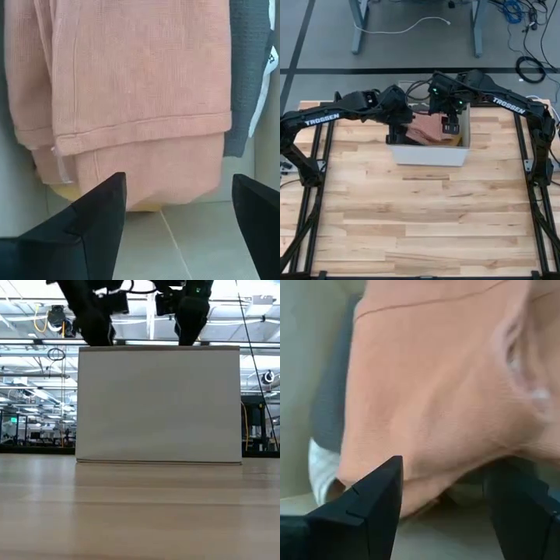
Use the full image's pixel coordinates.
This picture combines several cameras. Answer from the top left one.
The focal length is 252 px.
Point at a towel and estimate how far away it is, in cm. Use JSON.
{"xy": [139, 85], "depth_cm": 18.9}
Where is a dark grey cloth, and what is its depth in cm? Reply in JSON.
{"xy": [248, 70], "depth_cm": 22.2}
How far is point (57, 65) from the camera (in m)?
0.176
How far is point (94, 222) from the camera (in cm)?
6.7
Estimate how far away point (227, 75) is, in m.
0.196
